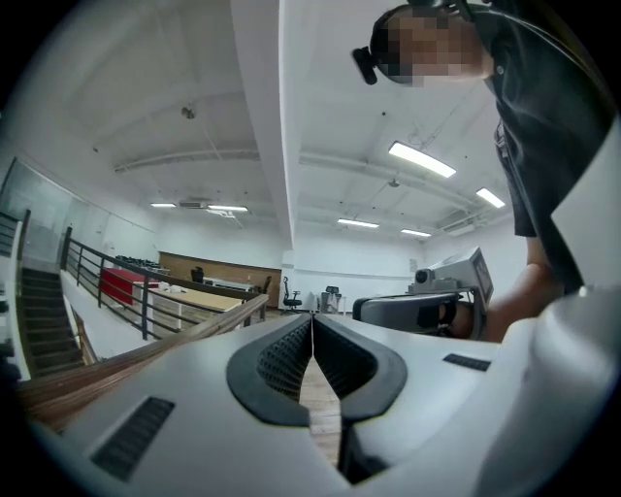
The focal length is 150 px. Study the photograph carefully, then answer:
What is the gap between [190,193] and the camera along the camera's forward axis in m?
3.748

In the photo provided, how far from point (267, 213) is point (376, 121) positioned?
3.975m

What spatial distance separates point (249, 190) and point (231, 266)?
278.8 centimetres

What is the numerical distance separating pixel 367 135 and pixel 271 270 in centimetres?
466.2

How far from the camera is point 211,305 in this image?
1409mm

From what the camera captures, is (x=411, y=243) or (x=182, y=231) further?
(x=411, y=243)

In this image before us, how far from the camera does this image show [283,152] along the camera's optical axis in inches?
42.65

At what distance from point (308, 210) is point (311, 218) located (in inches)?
23.42

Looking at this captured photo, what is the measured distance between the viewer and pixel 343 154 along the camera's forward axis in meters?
2.626

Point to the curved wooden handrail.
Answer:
[146,348]

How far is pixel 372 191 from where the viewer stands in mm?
3537

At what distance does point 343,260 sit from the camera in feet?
17.266

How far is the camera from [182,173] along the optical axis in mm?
2884

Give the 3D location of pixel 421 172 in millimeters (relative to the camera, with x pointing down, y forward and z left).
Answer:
(-1617, 2639, -2508)

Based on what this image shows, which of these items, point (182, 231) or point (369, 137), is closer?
point (369, 137)

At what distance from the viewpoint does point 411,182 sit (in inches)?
113.91

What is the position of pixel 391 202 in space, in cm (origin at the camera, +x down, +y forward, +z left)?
(-120.5, 384.4, -235.2)

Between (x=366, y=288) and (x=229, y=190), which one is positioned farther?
(x=366, y=288)
